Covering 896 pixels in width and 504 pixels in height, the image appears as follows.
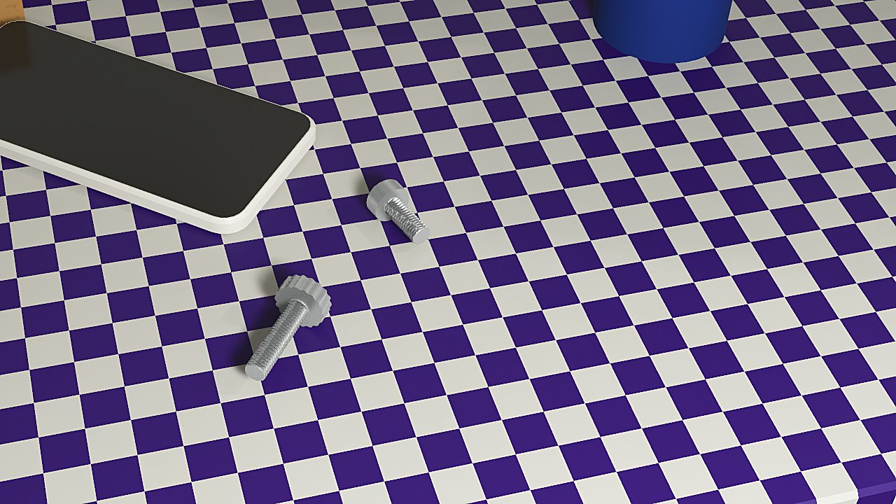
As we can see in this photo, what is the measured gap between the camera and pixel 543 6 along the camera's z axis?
688 mm

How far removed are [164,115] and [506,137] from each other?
5.44 inches

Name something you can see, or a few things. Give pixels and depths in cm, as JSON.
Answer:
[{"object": "phone", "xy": [143, 129], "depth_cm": 60.0}]

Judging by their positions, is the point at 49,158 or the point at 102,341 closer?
the point at 102,341

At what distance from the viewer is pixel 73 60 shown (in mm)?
628

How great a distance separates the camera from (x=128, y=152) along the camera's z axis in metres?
0.589

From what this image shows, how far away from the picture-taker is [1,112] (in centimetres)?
60.2

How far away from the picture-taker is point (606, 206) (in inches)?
23.40

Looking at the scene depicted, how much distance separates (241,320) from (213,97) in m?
0.117

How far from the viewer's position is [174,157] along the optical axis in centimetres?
58.9

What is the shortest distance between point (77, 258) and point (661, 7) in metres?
0.264

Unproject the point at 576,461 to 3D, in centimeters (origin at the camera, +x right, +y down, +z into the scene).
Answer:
(4.3, 7.0, 50.4)

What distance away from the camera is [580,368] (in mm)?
533

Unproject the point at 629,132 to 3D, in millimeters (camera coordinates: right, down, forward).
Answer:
(75, -49, 628)

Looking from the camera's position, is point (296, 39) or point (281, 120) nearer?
point (281, 120)

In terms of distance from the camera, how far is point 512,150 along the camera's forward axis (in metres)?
0.616

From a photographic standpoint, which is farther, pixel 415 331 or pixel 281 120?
pixel 281 120

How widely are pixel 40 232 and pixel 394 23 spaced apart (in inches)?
7.53
